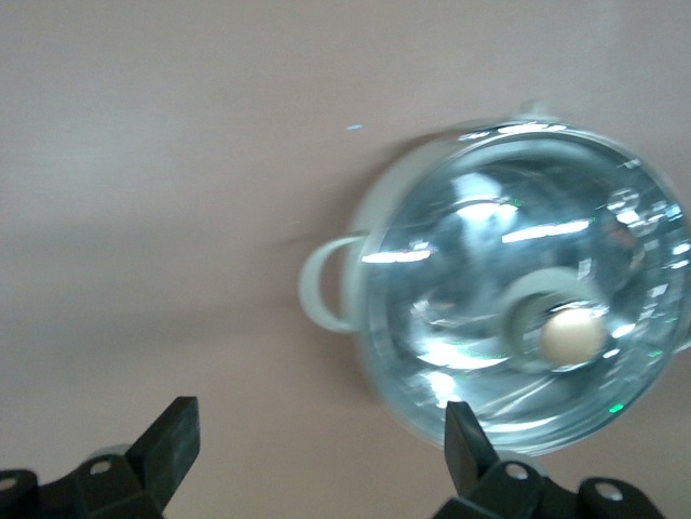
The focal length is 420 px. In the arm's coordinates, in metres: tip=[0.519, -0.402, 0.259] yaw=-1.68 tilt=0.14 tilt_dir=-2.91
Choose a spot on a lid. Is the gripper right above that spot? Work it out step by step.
Lid: pixel (524, 278)
Going straight down, the gripper lands at: (325, 309)
Offset right in the picture ≈ 0.135 m
Offset up in the picture ≈ 0.024 m
Picture right, in the arm's axes = (cos(yaw), sin(yaw)) = (cos(-1.68), sin(-1.68)) = (-0.109, -0.994)
Picture up, in the arm's axes = (-sin(yaw), cos(yaw)) = (0.994, -0.109)
Move = offset right × picture right + offset up × picture up = 0.135 × (-0.109, -0.994) + 0.024 × (0.994, -0.109) = (0.009, -0.137) m
Goal = tip + move = (0.519, -0.402) + (0.009, -0.137) = (0.528, -0.539) m
Distance to move = √(0.009² + (-0.137)²) = 0.137 m
Lined up (within 0.02 m)? 0.137 ≥ 0.02, so no
